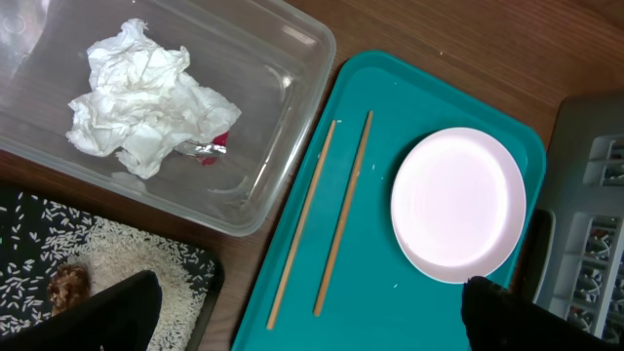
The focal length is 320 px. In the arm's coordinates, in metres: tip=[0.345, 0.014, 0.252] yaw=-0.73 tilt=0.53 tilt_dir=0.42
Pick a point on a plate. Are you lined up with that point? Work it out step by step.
Plate: pixel (458, 206)
Spot straight below the gripper: (262, 220)
Error right in the picture ≈ 0.252 m
Error up in the picture ≈ 0.006 m
Picture right, in the arm's axes = (cos(yaw), sin(yaw)) = (cos(-0.73), sin(-0.73)) = (0.745, -0.667)
Picture up, in the arm's axes = (-sin(yaw), cos(yaw)) = (0.667, 0.745)
Move = error right * picture right + error up * picture up = 0.252 * (0.745, -0.667) + 0.006 * (0.667, 0.745) = (0.192, -0.164) m
Target = tip + move = (0.345, 0.014) + (0.192, -0.164) = (0.537, -0.150) m
Distance to move = sqrt(0.192^2 + (-0.164)^2) = 0.253 m
Lined up (within 0.02 m)? 0.253 >= 0.02, so no
